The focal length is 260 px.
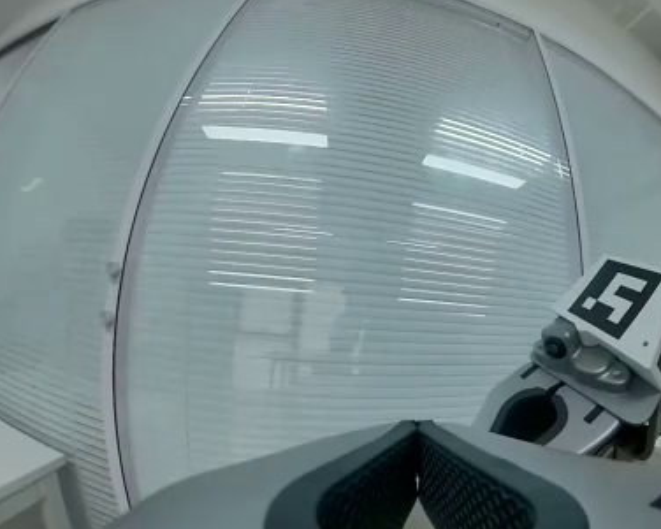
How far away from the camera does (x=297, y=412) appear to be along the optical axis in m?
0.469

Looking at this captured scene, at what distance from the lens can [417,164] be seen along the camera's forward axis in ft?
1.862

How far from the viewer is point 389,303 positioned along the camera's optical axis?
50.3 cm

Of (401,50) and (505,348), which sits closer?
(505,348)

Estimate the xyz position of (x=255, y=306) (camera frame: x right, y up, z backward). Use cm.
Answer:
(-14.3, -7.7, -51.6)

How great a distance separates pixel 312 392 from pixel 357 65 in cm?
79.4

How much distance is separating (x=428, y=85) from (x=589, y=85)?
826mm

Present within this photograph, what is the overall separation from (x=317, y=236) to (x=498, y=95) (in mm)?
678

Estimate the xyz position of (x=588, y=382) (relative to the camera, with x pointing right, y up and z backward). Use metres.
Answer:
(0.151, -0.071, -0.100)

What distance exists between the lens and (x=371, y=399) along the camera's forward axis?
0.465 metres

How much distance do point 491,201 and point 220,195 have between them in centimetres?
60.0

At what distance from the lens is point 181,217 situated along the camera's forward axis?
1.838ft

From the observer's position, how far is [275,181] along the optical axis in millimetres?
570

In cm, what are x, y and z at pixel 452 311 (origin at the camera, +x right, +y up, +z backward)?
(24.4, -9.6, -49.2)

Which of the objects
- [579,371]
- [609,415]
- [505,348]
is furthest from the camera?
[505,348]

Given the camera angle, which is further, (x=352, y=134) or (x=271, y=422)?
(x=352, y=134)

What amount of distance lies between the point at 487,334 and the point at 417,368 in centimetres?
17.2

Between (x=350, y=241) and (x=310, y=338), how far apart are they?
0.664 ft

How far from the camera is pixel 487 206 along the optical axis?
0.539 m

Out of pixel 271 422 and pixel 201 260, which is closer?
pixel 271 422

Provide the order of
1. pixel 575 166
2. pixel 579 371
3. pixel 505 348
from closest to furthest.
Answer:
pixel 579 371 < pixel 505 348 < pixel 575 166

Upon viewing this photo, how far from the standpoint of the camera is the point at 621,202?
530mm

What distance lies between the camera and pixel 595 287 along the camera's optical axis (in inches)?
4.78
